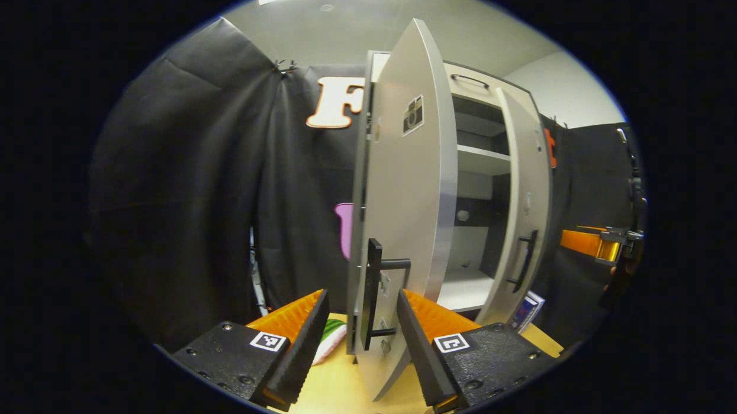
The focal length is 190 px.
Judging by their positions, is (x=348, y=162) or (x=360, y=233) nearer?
(x=360, y=233)

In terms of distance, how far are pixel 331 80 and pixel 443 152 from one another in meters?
0.85

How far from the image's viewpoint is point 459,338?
0.201 feet

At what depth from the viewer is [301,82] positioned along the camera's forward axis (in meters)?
0.69

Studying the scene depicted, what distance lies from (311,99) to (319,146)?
0.28 m

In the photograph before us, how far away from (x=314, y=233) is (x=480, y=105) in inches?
30.88

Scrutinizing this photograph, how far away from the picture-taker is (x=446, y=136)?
0.12 meters

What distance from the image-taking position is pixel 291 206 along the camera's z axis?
0.73 m

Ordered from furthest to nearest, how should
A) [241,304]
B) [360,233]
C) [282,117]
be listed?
[282,117] > [241,304] > [360,233]

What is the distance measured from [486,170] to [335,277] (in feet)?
2.57

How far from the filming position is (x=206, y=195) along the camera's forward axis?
1.309 feet

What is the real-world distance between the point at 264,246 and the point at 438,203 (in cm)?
78.0

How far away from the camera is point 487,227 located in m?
0.65

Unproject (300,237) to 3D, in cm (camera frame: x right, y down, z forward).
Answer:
(-28.8, 14.6, 75.6)

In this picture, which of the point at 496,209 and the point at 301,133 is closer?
the point at 496,209

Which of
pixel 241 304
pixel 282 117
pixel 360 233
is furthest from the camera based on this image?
pixel 282 117

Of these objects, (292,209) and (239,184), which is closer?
(239,184)

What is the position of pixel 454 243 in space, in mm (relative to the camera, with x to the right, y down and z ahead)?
(332, 157, 660)

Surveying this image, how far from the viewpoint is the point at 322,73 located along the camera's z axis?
68.2 centimetres

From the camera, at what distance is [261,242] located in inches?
27.36

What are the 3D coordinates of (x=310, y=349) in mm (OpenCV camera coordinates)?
(-33, 93, 76)

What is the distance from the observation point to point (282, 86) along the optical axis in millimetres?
686

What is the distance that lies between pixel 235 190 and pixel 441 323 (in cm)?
68.5
